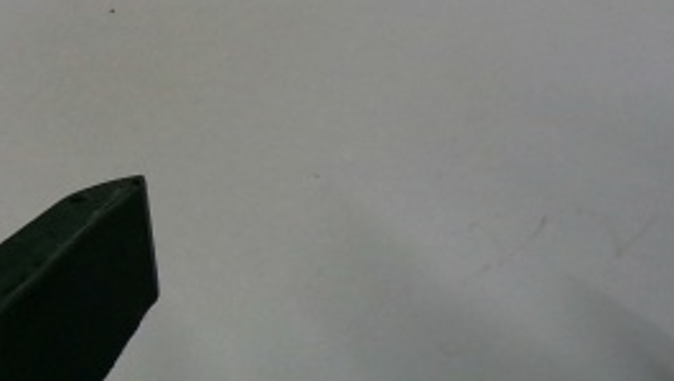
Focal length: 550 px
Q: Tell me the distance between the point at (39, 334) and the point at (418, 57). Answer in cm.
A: 14.8 cm
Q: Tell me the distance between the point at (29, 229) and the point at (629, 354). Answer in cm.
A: 11.2 cm
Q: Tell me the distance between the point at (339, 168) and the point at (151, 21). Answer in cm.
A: 13.4 cm
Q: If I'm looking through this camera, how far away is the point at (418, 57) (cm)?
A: 18.6 cm
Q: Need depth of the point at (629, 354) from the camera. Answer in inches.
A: 4.5 in
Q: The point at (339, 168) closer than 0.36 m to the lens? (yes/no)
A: yes
